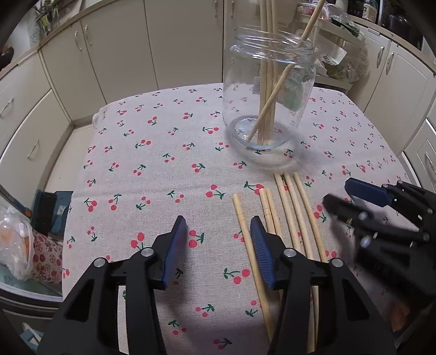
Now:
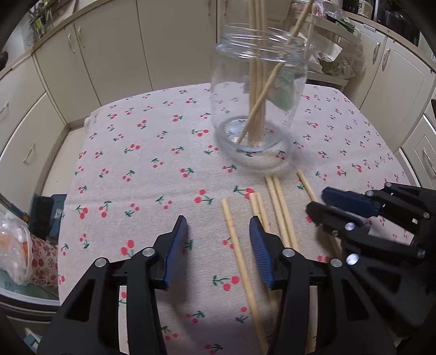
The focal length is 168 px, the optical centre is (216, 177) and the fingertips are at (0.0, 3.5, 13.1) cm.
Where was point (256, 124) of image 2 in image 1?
[266, 123]
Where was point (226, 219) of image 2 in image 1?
[237, 213]
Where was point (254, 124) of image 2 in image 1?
[263, 123]
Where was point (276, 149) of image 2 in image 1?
[285, 148]
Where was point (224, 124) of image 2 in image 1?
[234, 123]
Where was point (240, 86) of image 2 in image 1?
[250, 87]
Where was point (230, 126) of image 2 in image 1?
[240, 125]
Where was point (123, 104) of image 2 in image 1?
[132, 101]
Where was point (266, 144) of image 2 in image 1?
[275, 142]
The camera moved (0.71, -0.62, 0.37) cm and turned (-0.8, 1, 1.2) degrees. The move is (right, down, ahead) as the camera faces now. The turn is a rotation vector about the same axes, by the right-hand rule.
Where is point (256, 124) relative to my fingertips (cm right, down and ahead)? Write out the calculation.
In image 1: (266, 123)
Lens distortion: small
With the camera's turn undone = (266, 123) rotated by (0.8, -1, -1.2) degrees = (262, 120)
Disparity in x = 262 - 256 = 6 px, too small to triangulate
Depth ~ 14.4 cm
Right of the camera ~ 3.6 cm
Down from the camera ~ -4.8 cm
From the fingertips = (right, down, depth) - fingertips = (3.6, -4.8, 14.4) - (0.0, 3.5, 13.1) = (3.6, -8.3, 1.3) cm
Would closing now pinch that exact spot? no
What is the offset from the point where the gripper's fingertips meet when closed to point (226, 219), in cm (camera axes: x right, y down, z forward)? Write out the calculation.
In image 1: (237, 213)
Lens distortion: small
With the camera's turn undone = (237, 213) rotated by (0.8, -1, -1.2) degrees = (235, 210)
Disparity in x = 235 - 226 = 9 px, too small to triangulate
Depth ~ 13.0 cm
Right of the camera = (x - centre x) * depth / focal length = (226 - 216) * 13.0 / 168 = 0.8 cm
Down from the camera = (y - centre y) * depth / focal length = (219 - 177) * 13.0 / 168 = 3.2 cm
From the fingertips = (right, down, depth) - fingertips = (0.8, 3.2, 13.0) - (0.0, 3.5, 13.1) = (0.8, -0.3, -0.1) cm
Would closing now pinch that exact spot? yes
